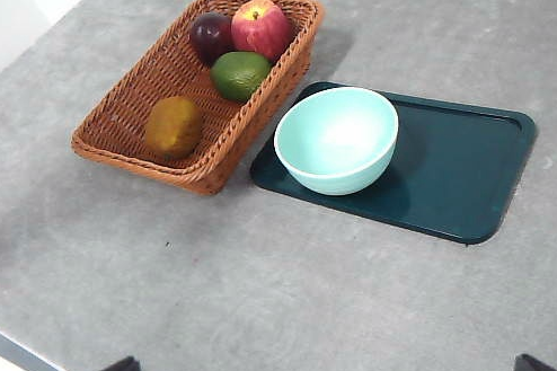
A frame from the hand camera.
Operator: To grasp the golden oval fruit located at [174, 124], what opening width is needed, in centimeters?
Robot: 6 centimeters
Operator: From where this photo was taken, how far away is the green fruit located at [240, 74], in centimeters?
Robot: 57 centimeters
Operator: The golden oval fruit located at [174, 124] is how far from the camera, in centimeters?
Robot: 54 centimeters
